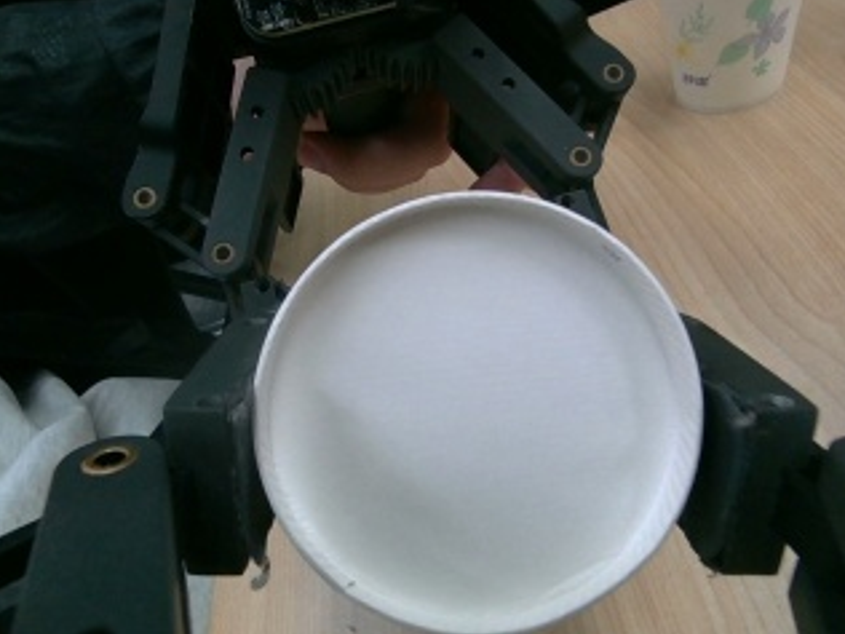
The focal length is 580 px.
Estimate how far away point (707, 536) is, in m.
0.076
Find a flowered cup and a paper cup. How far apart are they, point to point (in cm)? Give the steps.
Flowered cup: pixel (728, 28), depth ~ 26.9 cm
Paper cup: pixel (479, 394), depth ~ 7.5 cm
Difference across the image ~ 20.0 cm
Depth difference = 26.9 - 7.5 = 19.4 cm
Total distance = sqrt(difference across the image**2 + depth difference**2) = sqrt(20.0**2 + 19.4**2) = 27.9 cm
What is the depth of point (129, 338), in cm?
38.2
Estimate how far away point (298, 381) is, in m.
0.077
